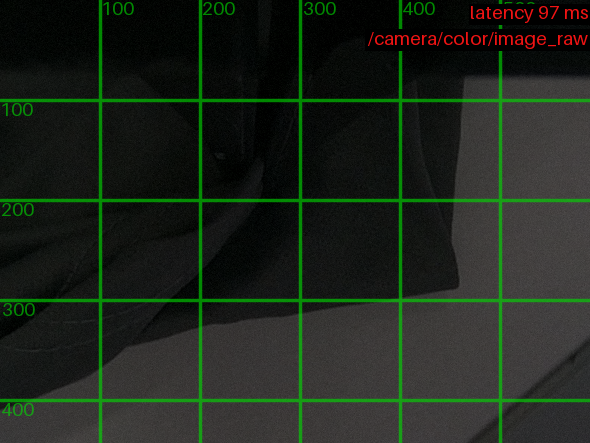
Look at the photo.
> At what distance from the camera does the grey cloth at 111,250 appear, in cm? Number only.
12.6
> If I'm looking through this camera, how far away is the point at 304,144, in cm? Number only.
11.3
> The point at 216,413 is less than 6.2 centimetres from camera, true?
Nope
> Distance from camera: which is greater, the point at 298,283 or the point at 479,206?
point at 479,206
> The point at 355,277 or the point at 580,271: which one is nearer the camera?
point at 355,277
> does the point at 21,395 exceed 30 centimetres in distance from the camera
Nope
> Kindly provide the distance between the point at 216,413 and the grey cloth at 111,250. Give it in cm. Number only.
5.3
